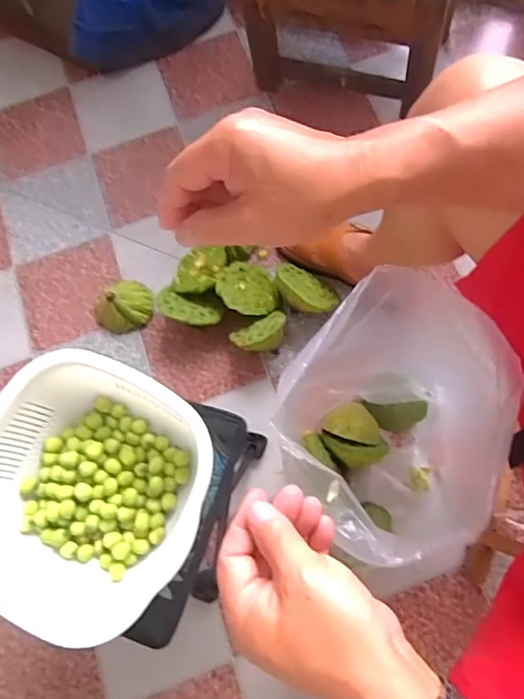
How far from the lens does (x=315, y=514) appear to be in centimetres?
33.1

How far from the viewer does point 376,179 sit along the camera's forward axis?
0.279 meters

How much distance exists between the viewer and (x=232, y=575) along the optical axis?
0.996 ft

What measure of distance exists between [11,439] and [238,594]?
0.414m

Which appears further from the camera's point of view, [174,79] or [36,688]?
[174,79]

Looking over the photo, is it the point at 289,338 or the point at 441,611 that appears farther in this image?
the point at 289,338

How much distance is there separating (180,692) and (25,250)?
2.612 ft

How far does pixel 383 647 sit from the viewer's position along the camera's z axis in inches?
10.30

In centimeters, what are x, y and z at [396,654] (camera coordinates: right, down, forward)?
(7.6, 17.1, 26.6)

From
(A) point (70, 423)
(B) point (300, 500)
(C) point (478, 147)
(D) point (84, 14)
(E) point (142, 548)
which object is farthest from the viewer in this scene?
(D) point (84, 14)

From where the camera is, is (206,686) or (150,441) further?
(206,686)

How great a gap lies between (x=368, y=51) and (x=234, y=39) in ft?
0.993

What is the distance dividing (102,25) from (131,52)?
2.73 inches

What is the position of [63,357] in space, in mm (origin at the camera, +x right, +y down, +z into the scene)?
(-215, 9, 564)

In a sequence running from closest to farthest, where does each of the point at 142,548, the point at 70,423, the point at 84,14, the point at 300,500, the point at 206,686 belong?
1. the point at 300,500
2. the point at 142,548
3. the point at 70,423
4. the point at 206,686
5. the point at 84,14

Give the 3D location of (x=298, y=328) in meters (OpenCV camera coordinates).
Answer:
(0.069, -0.037, 0.854)

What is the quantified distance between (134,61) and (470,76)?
883 mm

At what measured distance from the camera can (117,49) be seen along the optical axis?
1.032 m

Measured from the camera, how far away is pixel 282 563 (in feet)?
0.939

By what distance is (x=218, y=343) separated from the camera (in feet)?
2.848

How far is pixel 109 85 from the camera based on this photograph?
105.9 centimetres

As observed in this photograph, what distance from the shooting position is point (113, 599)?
1.812ft

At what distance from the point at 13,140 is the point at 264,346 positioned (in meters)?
0.725
